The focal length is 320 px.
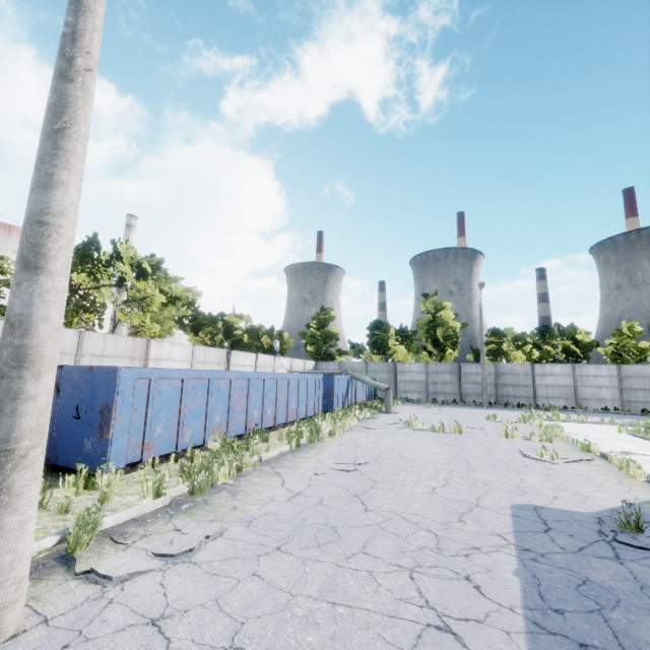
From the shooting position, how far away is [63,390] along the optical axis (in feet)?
23.8

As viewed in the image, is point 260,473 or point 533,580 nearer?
point 533,580

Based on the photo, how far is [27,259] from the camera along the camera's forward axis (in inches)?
120

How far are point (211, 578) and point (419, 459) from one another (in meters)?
6.79

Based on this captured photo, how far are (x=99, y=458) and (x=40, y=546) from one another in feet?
9.22

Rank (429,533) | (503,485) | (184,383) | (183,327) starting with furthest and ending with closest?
(183,327) → (184,383) → (503,485) → (429,533)

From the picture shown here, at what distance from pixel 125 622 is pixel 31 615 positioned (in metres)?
0.88

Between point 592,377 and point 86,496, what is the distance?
32994 millimetres

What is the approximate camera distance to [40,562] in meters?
3.79

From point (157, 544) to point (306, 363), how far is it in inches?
1118

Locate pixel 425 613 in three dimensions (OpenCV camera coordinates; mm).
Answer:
(961, 2777, 3123)

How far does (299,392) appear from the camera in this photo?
581 inches

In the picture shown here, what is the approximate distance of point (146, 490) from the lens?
5.75 meters

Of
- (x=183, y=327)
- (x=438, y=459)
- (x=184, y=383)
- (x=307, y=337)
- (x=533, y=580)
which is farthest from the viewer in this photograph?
(x=307, y=337)

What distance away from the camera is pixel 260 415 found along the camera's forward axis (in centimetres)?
1180

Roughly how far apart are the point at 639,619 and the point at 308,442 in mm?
8476

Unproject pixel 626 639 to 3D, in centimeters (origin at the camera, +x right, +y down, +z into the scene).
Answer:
(267, 278, 288)

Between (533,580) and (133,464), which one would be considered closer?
(533,580)

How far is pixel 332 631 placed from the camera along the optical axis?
2.88 meters

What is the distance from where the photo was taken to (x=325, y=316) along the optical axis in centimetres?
3678

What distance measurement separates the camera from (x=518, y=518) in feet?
17.5

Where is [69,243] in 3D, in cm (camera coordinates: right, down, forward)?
(-258, -82, 328)

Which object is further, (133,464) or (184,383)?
(184,383)
